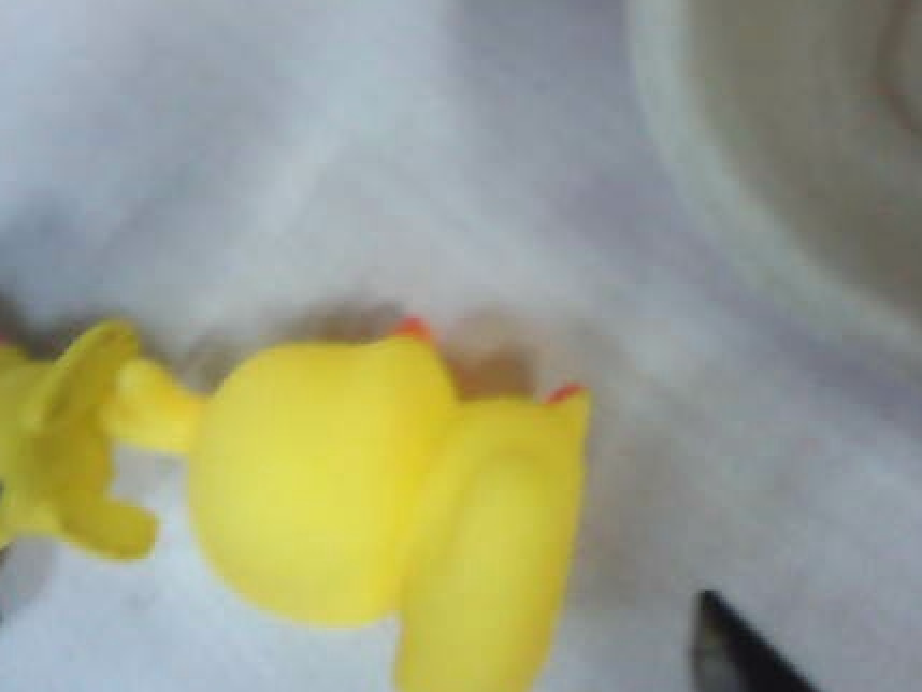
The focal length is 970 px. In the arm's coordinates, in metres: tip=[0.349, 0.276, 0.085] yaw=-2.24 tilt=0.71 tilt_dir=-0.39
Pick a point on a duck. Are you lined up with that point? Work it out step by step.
Duck: pixel (375, 525)
Spot straight below the gripper: (372, 567)
Offset right in the picture ≈ 0.000 m
Offset up in the picture ≈ 0.004 m
Picture right, in the arm's axes = (cos(yaw), sin(yaw)) = (cos(-2.24), sin(-2.24)) = (-0.620, -0.784)
Picture up, in the arm's axes = (-sin(yaw), cos(yaw)) = (0.784, -0.620)
Move = offset right * picture right + offset up * picture up = 0.000 * (-0.620, -0.784) + 0.004 * (0.784, -0.620) = (0.003, -0.002) m
Target = tip + move = (0.349, 0.276) + (0.003, -0.002) = (0.352, 0.274) m
Distance to move = sqrt(0.003^2 + (-0.002)^2) = 0.004 m
Lined up (within 0.02 m)? 0.004 < 0.02, so yes
